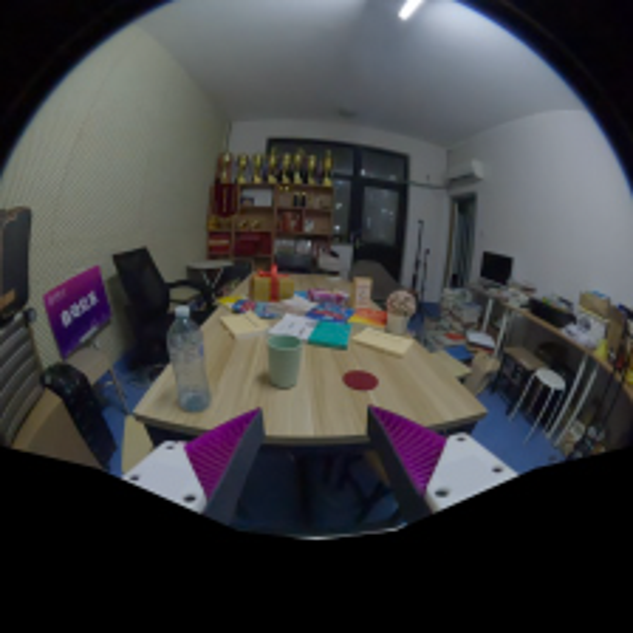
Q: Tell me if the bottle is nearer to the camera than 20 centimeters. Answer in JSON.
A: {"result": false}
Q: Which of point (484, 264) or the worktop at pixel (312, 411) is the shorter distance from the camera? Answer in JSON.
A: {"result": "worktop at pixel (312, 411)"}
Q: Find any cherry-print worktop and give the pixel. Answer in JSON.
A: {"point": null}
